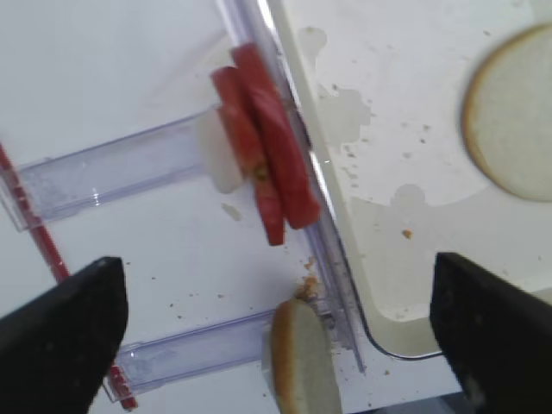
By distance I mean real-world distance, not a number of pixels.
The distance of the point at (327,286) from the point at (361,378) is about 7.8 centimeters.
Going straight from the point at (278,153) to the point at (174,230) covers 11.4 centimeters.
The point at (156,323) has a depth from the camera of 29.3 centimeters.
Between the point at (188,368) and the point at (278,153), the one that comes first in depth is the point at (278,153).
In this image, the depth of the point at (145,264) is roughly 27.8 centimeters.
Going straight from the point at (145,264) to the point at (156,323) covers 4.6 centimeters.
